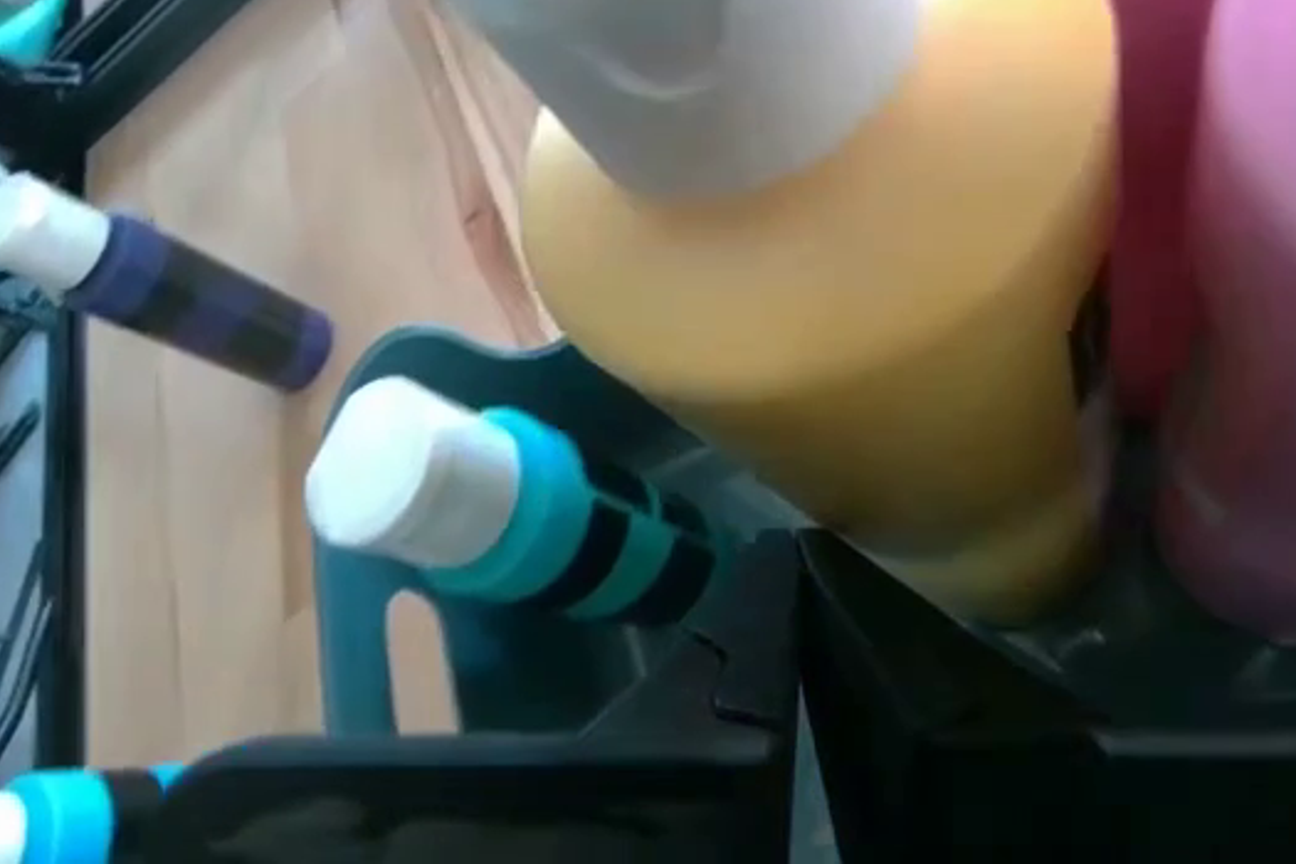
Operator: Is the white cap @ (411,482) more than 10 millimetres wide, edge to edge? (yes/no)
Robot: yes
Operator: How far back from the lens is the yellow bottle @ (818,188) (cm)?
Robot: 5.7 centimetres
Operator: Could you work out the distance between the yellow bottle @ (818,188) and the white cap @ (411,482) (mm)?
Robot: 85 millimetres
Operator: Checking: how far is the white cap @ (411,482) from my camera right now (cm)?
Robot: 11.8 centimetres
